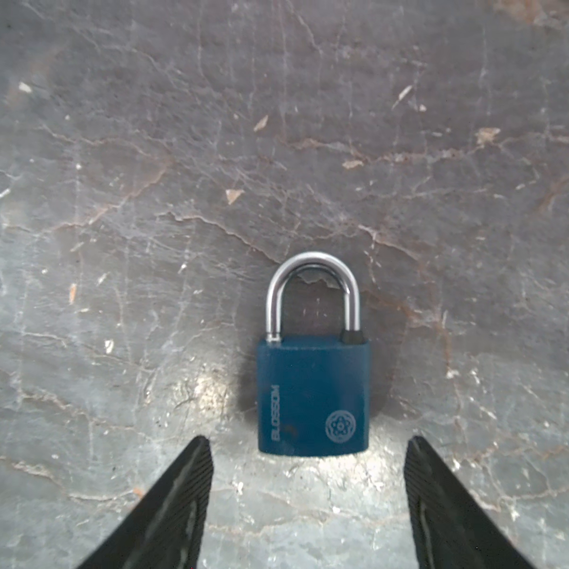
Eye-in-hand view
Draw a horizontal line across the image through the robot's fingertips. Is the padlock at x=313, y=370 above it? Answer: Yes.
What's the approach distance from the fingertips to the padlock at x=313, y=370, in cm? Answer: Something like 1.6 centimetres.
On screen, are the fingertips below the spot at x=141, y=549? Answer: No.
